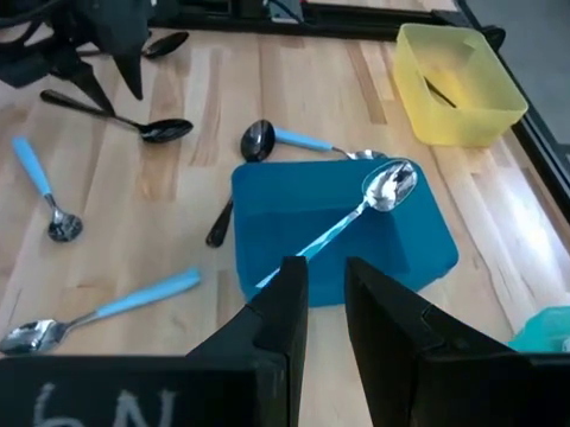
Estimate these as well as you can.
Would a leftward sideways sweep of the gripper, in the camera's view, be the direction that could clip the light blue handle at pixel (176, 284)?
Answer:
Yes
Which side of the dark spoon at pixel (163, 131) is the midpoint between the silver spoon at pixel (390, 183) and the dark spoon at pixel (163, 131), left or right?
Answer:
Right
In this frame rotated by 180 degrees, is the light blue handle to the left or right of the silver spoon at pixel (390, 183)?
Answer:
Right
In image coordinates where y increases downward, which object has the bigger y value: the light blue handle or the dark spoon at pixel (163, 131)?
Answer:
The light blue handle
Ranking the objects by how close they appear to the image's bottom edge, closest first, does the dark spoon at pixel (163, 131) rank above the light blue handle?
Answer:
No
